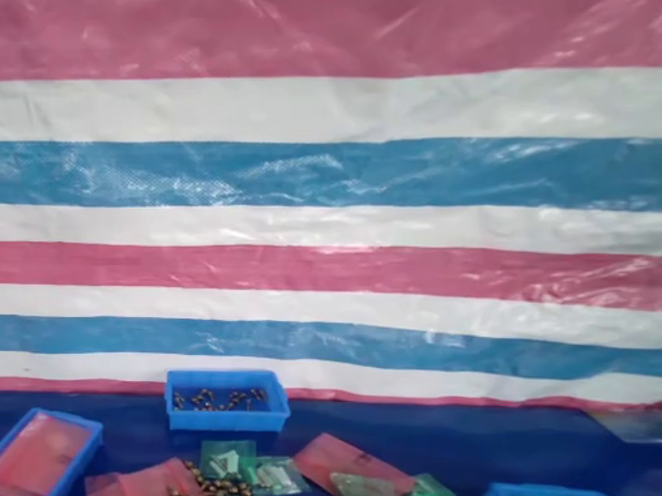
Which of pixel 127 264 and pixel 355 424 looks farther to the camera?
pixel 355 424

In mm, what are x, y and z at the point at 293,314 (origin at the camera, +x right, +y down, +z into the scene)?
(-37, 103, 534)

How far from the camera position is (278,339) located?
0.548m

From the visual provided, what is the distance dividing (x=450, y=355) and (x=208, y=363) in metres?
0.294

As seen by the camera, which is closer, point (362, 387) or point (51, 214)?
point (51, 214)

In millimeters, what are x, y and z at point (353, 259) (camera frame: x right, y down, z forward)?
(23, 17, 521)

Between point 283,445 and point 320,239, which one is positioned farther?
point 283,445

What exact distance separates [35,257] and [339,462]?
46.7 cm

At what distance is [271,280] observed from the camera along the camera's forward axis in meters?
0.506

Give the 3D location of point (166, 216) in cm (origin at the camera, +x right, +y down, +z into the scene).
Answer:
(-15.8, -5.2, 42.4)

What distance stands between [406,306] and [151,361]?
0.325 meters

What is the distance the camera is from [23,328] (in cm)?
42.3

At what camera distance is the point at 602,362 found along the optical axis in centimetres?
63.4

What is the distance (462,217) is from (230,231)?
0.758 feet

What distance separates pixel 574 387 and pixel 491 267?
0.285 metres

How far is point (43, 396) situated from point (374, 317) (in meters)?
0.481

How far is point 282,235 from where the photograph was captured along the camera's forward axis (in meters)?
0.477

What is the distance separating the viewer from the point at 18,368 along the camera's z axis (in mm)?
433

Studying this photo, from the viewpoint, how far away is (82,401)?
481mm

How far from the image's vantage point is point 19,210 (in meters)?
0.371

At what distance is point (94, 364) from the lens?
1.519ft
